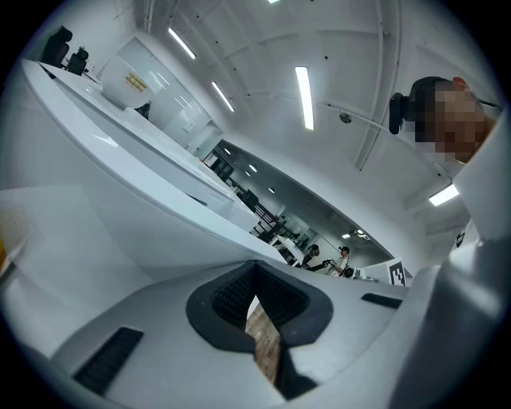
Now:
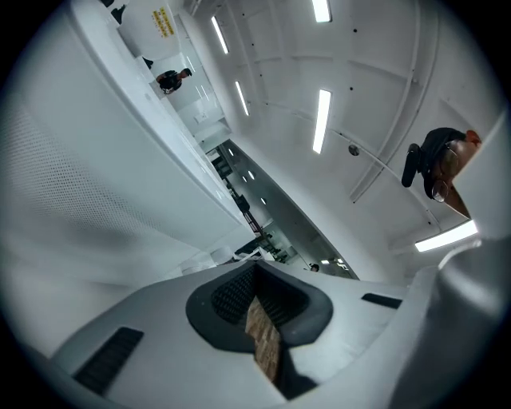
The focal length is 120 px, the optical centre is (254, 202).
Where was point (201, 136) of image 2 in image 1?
[195, 144]
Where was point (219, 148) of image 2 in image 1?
[215, 150]
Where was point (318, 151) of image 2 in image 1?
[311, 128]
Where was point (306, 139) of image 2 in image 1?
[297, 118]
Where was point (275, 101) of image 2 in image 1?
[256, 90]
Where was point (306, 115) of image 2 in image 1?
[289, 95]
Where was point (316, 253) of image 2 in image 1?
[336, 229]
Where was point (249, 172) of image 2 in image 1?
[250, 165]
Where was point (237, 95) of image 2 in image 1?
[217, 95]
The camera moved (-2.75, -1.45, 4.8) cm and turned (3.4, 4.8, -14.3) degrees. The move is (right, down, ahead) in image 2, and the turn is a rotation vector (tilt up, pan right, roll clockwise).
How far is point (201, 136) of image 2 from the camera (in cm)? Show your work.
Same point in image 1: (195, 144)
Lens distortion: too large to triangulate
Depth by eye: about 460.1 cm
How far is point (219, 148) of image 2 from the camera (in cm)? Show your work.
Same point in image 1: (215, 150)
Lens distortion: small
Without the rotation = (215, 150) rotated by (-3.4, -4.8, 14.3) degrees = (218, 148)
Shift in x = 218 - 219 = -1 px, too small to triangulate
Depth by eye: about 523.0 cm
